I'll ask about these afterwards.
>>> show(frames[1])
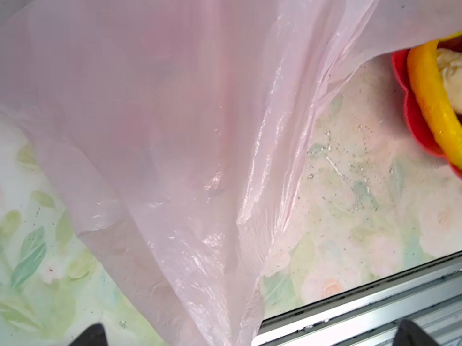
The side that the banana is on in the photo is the right.
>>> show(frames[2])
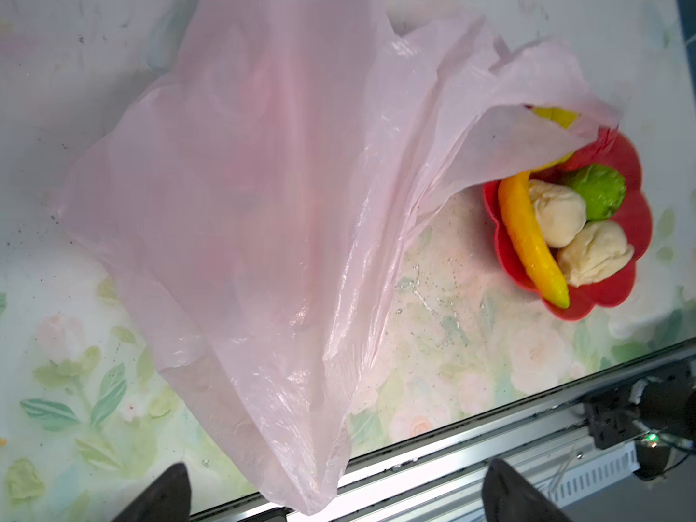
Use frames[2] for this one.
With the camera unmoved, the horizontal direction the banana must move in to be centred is left.
